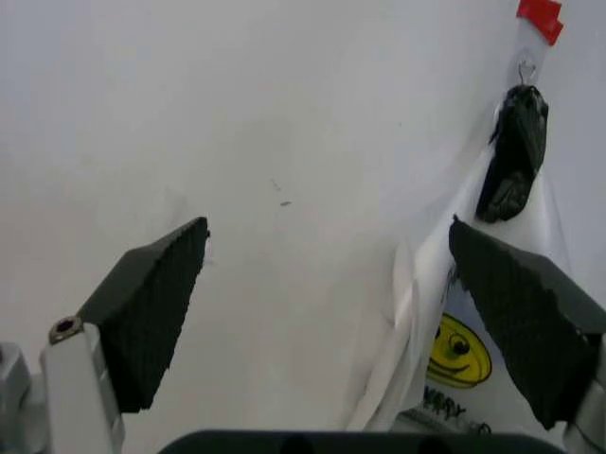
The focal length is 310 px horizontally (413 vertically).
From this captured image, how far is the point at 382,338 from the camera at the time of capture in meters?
0.400

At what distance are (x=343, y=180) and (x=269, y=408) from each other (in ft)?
0.790

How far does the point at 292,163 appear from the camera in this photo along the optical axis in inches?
13.88

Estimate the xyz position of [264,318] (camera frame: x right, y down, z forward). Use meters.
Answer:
(-0.047, 0.082, 0.381)

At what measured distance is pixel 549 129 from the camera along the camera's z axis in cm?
37.9

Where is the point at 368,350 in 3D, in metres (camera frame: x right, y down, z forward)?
(0.087, 0.118, 0.402)

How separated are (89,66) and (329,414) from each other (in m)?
0.418

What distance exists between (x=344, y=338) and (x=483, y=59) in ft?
0.988

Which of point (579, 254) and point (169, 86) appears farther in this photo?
point (579, 254)

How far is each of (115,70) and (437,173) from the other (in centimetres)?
37.2

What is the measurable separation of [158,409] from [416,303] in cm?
32.7

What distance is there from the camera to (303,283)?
37.9 cm

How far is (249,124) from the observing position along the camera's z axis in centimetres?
34.0

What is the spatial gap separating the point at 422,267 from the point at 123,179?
32.1 cm

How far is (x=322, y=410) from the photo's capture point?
0.411 metres

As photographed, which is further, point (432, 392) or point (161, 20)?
point (432, 392)

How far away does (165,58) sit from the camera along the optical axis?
320 millimetres

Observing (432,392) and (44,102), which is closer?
(44,102)

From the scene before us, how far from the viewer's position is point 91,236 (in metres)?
0.342

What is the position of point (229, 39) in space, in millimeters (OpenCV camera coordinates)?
(-77, -152, 323)

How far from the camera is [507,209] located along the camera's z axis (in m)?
0.362
